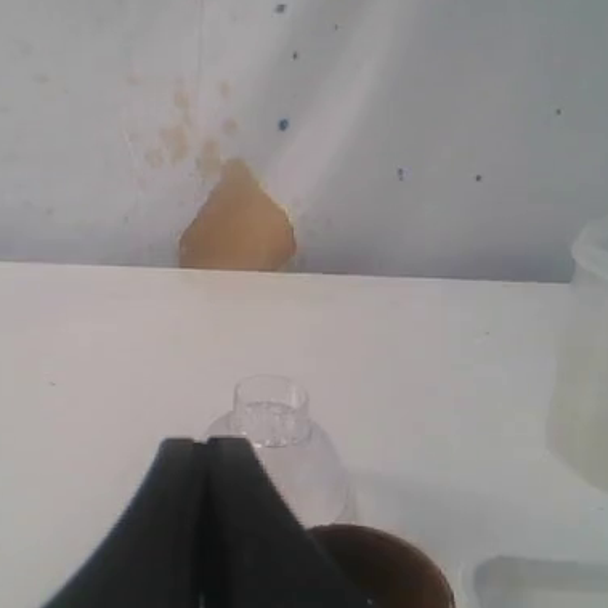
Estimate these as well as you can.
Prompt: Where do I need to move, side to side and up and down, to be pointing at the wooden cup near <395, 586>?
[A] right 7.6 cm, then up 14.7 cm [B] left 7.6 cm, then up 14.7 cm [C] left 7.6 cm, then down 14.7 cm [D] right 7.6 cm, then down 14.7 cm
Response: [D] right 7.6 cm, then down 14.7 cm

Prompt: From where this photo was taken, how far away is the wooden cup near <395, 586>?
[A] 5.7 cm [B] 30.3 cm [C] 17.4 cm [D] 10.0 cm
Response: [B] 30.3 cm

